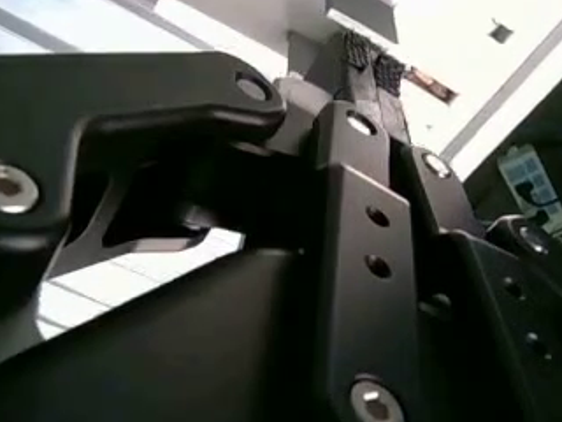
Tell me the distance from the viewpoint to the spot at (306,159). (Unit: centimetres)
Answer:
The camera is 12.1 cm from the spot at (306,159).
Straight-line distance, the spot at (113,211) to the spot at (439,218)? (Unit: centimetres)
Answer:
Roughly 5.4 cm.
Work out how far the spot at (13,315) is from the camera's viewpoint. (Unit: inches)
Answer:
Looks like 3.0 in.
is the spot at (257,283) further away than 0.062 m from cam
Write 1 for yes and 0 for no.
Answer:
1
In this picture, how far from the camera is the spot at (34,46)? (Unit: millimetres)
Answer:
The depth is 349 mm.
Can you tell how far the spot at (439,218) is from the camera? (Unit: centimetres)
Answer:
12.0 cm.
